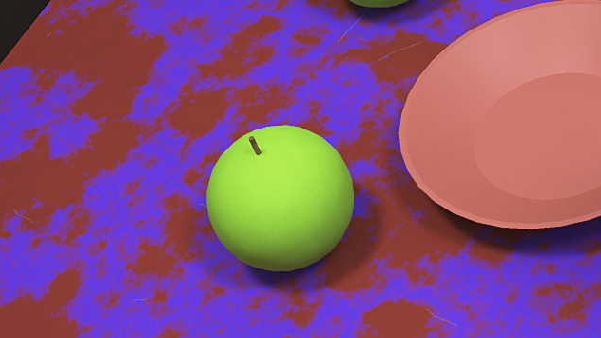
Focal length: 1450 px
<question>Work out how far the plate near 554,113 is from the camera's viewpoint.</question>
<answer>27.1 inches</answer>
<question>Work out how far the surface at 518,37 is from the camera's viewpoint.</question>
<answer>28.1 inches</answer>
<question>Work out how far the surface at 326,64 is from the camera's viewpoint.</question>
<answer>30.2 inches</answer>
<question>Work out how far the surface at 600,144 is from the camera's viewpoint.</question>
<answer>26.3 inches</answer>
